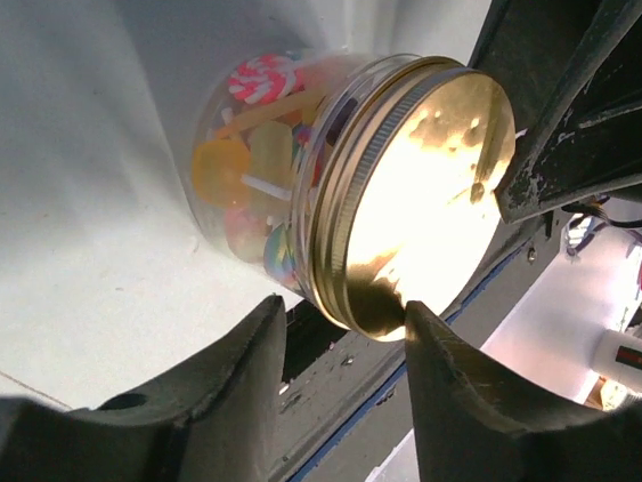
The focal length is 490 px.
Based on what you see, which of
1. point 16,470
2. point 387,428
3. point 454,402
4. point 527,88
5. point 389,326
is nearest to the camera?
point 16,470

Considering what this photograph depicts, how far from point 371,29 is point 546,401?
0.560 ft

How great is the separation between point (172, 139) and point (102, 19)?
0.04m

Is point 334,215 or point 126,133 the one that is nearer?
point 334,215

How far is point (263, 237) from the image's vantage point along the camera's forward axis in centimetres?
14.1

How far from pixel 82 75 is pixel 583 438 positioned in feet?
0.45

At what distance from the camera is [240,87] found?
15.3 centimetres

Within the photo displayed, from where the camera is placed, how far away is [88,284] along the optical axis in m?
0.15

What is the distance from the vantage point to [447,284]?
155 millimetres

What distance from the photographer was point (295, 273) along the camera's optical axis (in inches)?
5.29

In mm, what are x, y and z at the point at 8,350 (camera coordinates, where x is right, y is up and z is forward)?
(-85, -30, 137)

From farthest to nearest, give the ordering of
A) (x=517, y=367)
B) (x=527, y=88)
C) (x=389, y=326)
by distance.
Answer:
(x=517, y=367)
(x=527, y=88)
(x=389, y=326)

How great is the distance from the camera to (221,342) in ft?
0.35

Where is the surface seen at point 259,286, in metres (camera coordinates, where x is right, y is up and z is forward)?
(-0.024, -0.018, 0.197)

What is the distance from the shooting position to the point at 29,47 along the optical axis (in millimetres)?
121

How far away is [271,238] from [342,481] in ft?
0.66

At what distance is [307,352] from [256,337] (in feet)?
0.43

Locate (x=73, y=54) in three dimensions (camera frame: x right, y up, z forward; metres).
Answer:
(-0.062, 0.047, 0.128)

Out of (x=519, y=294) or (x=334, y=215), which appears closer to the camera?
(x=334, y=215)

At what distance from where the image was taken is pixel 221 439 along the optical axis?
70mm

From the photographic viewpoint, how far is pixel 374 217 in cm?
12.0

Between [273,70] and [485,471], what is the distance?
13.0 centimetres
